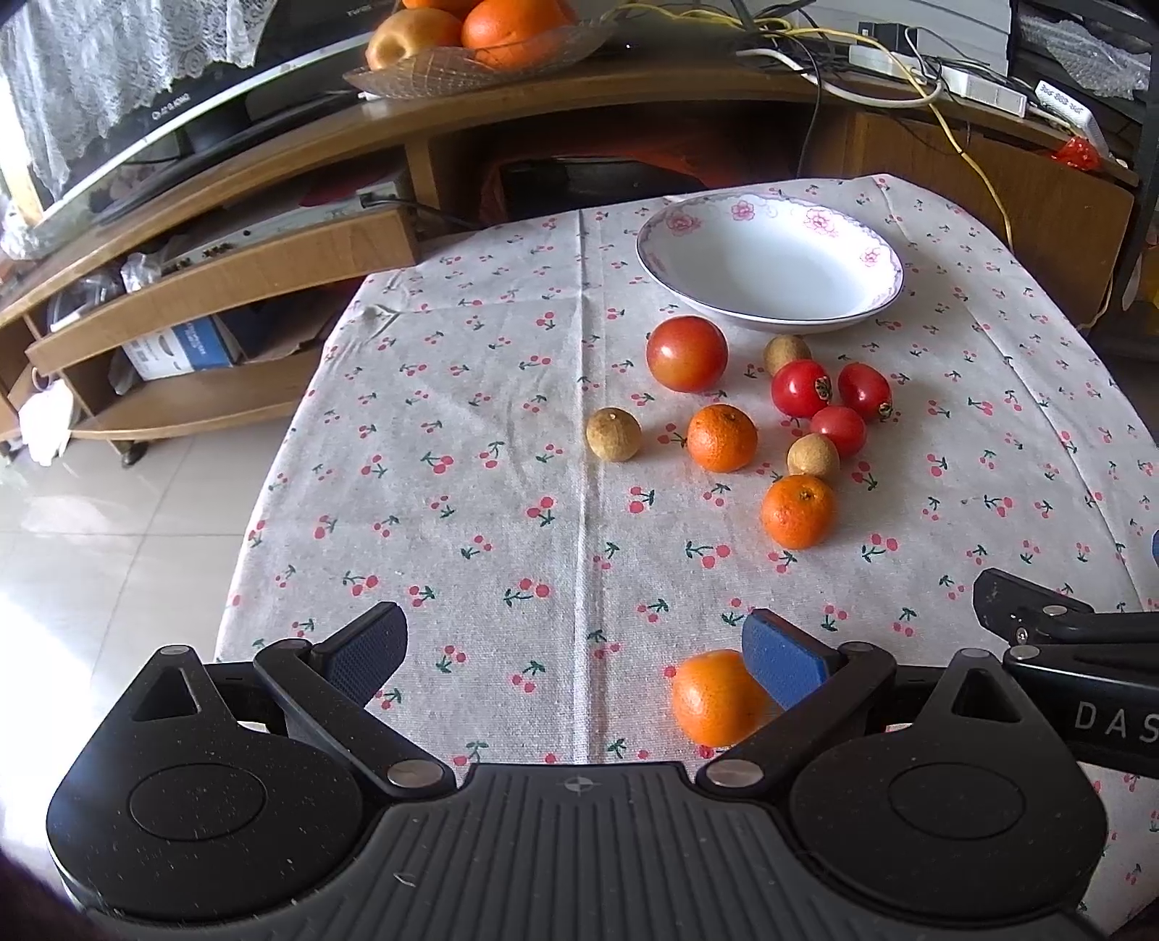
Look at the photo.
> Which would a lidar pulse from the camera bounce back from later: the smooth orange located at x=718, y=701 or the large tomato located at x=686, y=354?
the large tomato
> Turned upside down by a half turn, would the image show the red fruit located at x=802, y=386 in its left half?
yes
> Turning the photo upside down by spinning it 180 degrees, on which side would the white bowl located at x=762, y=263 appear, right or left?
left
